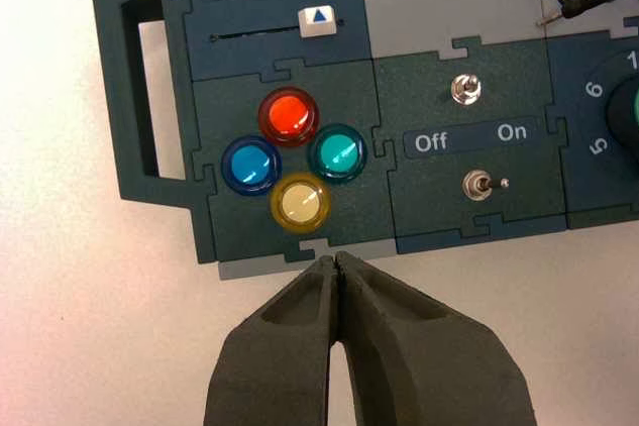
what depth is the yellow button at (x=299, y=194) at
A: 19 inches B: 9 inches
B
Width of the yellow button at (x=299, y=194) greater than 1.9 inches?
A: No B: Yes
A
